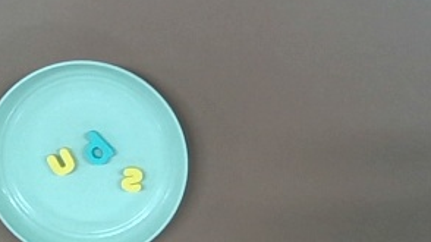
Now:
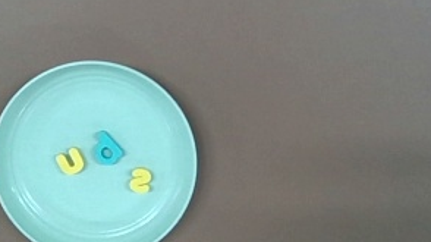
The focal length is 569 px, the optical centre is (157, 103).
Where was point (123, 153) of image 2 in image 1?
[114, 152]
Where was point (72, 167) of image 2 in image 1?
[63, 168]
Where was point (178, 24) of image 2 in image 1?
[165, 21]
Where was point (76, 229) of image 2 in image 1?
[69, 230]
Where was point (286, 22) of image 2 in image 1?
[275, 17]
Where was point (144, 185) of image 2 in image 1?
[136, 184]
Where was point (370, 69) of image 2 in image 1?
[360, 62]
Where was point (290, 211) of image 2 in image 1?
[284, 207]
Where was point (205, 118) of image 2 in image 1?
[196, 115]
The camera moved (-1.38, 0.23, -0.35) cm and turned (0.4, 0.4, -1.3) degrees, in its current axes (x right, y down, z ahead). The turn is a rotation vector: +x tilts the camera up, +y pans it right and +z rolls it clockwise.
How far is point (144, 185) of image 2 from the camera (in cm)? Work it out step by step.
Match in image 1: (136, 184)
Lens distortion: small
Corrected for the turn = (136, 184) rotated by (-0.4, -0.4, 1.3) degrees = (130, 188)
Parallax in x = 130 - 144 = -14 px
Pixels from centre = 130 - 157 = -27 px
Depth = (focal length * move right - pixels from centre * move ahead) / parallax = (569 * (-1.38) - (-27) * (-0.35)) / (-14) = (-785.22 - 9.45) / (-14) = -794.67 / (-14) = 56.8 cm
